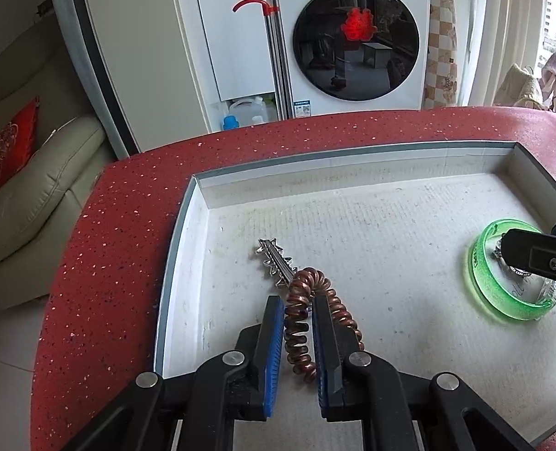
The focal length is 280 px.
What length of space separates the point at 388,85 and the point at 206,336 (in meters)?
1.171

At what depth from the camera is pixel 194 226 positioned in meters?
0.192

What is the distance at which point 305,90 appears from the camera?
102.0cm

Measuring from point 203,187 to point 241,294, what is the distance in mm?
89

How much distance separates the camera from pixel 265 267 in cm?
18.1

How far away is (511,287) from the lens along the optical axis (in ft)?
0.438

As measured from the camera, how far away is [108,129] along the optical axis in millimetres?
790

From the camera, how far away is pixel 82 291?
0.195m

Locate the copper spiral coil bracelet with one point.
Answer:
(302,316)

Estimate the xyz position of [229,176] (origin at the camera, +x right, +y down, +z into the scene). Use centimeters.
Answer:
(-3.6, -3.6, 20.7)

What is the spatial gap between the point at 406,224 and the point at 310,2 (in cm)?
96.6

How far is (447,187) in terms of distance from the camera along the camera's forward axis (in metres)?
0.204

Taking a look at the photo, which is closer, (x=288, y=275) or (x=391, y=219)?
(x=288, y=275)

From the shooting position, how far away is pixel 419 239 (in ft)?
0.571

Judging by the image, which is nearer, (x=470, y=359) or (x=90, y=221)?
(x=470, y=359)

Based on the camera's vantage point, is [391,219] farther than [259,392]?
Yes

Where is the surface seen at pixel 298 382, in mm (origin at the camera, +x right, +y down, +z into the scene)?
(9, 80, 128)

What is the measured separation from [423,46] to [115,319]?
1265mm
